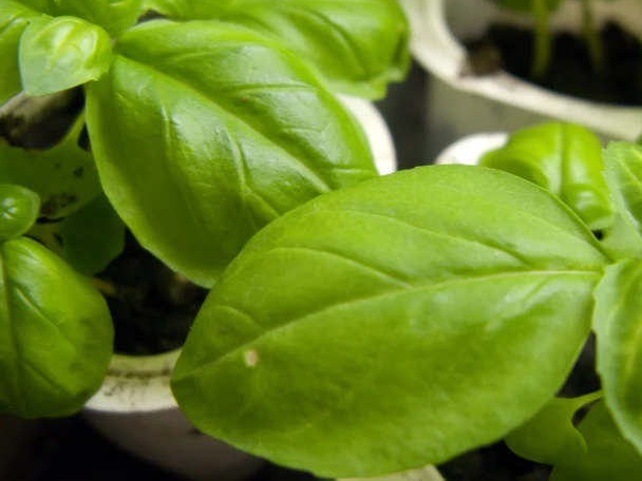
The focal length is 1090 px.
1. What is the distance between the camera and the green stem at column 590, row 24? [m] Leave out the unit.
0.242
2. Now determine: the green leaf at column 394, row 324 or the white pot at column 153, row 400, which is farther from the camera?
white pot
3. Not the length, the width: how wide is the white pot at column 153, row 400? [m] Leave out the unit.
0.068
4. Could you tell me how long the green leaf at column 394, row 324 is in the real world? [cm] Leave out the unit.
5.6
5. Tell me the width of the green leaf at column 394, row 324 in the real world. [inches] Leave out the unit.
1.4
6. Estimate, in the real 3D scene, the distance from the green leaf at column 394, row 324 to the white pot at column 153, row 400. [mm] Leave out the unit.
53
